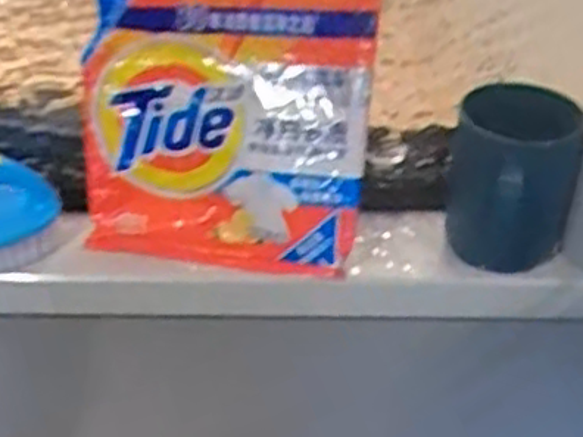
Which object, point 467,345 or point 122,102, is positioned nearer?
point 122,102

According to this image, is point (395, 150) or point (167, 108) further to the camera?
point (395, 150)

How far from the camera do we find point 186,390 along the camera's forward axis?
66.1 centimetres

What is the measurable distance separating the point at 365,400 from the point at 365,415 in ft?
0.056

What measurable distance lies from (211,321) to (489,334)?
0.204 metres

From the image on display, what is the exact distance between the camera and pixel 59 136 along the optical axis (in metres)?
0.613

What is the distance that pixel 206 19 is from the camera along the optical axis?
54.1cm

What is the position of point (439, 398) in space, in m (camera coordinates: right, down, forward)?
(0.119, 0.144, 0.699)

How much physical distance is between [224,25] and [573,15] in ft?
0.762

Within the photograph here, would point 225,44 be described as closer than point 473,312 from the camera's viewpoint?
Yes

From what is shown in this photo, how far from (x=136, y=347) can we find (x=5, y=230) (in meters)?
0.125

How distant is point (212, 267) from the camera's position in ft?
1.963

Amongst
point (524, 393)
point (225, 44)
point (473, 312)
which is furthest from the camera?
point (524, 393)

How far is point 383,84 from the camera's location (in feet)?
1.920

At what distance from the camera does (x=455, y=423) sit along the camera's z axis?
2.356ft

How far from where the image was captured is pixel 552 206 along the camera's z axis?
568 mm

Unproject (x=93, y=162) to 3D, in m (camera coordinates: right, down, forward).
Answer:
(-0.136, -0.038, 0.595)

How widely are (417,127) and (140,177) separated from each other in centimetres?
19.8

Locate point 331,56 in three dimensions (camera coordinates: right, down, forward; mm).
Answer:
(26, -102, 554)

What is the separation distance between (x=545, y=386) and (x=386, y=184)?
20.3cm

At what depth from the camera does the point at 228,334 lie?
24.55 inches

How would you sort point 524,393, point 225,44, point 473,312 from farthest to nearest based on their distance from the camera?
1. point 524,393
2. point 473,312
3. point 225,44

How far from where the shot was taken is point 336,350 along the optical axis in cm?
64.6
